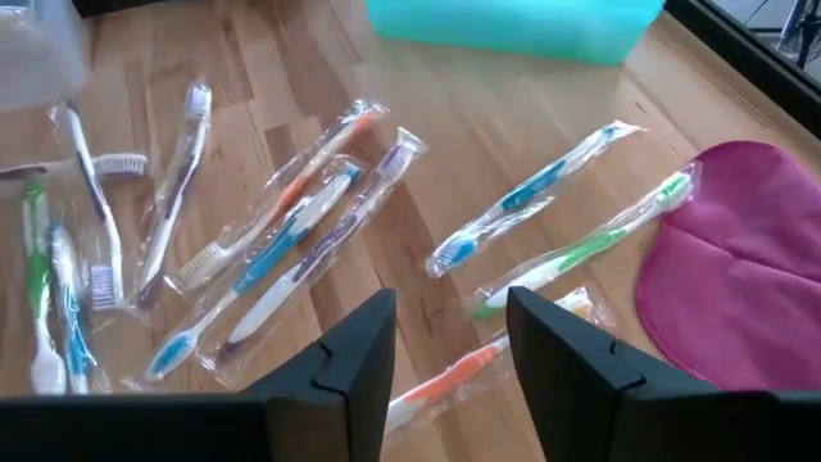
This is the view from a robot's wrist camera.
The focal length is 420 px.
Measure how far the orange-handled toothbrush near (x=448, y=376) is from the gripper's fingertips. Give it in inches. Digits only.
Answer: 5.6
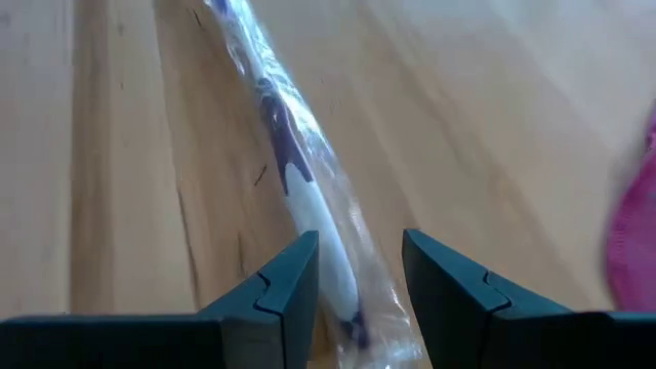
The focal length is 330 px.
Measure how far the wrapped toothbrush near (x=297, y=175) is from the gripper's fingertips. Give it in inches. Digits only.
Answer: 1.7
